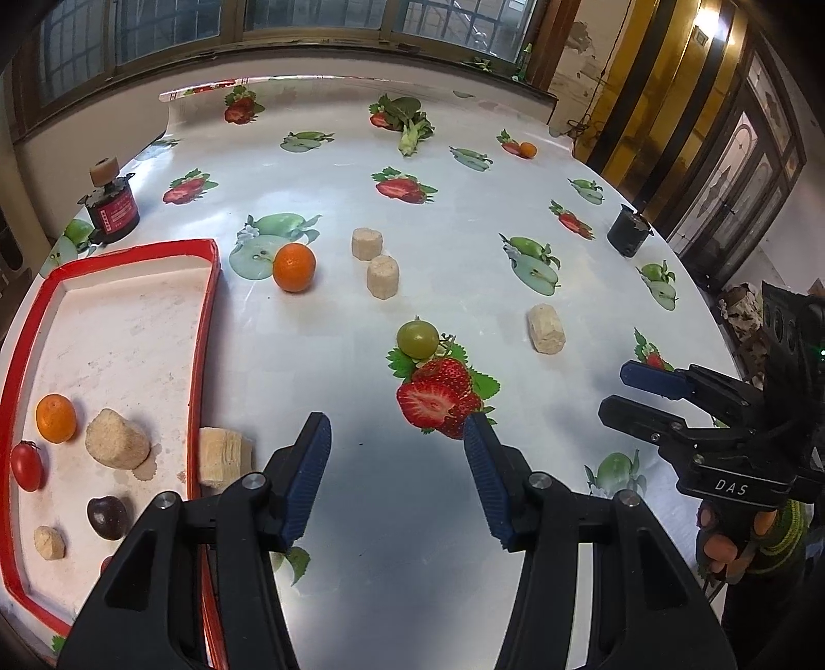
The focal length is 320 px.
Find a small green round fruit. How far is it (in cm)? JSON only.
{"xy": [416, 338], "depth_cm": 20.8}
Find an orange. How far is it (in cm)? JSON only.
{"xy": [293, 268], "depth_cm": 21.3}
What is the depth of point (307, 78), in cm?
38.6
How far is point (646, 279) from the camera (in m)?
0.375
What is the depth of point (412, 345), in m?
0.209
